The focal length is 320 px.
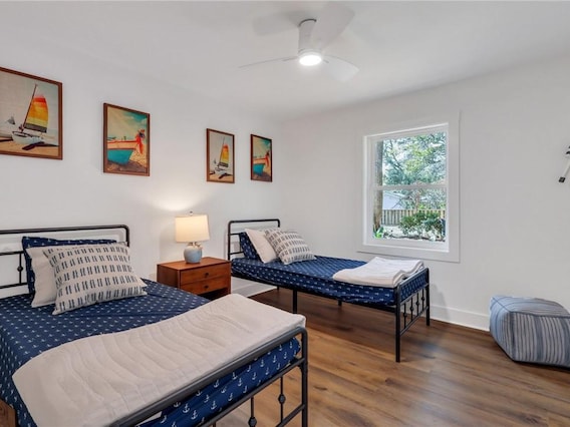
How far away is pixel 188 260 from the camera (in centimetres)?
305

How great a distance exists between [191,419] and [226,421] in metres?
0.76

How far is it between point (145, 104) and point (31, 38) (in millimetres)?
920

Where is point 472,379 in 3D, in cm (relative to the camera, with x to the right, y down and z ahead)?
(126, 112, 220)

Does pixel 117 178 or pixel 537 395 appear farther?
pixel 117 178

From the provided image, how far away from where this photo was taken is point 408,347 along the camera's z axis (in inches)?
105

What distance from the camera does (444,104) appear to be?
327 cm

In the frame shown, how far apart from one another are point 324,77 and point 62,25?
2.10 metres

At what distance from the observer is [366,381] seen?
2.16m

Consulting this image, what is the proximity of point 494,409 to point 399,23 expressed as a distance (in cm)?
245

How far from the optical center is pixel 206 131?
139 inches

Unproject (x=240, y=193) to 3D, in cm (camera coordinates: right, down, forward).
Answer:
(-57, -25, 398)

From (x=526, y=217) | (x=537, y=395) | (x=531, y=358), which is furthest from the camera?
(x=526, y=217)

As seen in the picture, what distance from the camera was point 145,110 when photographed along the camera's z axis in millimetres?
2966

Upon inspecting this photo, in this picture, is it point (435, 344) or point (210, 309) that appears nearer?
point (210, 309)

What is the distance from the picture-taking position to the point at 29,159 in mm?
2264

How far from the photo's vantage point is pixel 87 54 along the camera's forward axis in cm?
251

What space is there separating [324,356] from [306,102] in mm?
2739

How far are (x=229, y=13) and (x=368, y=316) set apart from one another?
2.97 m

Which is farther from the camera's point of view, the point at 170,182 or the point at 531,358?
the point at 170,182

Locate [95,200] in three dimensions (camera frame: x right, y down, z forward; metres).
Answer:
(-1.60, -0.11, 2.63)

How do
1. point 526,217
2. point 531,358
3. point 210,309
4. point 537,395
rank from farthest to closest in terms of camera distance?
point 526,217 > point 531,358 > point 537,395 > point 210,309

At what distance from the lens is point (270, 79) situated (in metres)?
3.05
